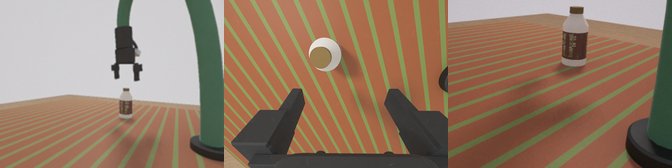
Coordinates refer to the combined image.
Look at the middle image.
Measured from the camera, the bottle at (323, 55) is 136 millimeters away.
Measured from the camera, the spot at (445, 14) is 210 millimeters away.
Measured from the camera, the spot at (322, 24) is 233 millimeters away.
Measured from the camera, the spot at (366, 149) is 374 millimeters away.
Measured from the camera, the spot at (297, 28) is 240 millimeters away.
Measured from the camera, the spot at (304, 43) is 251 millimeters away.
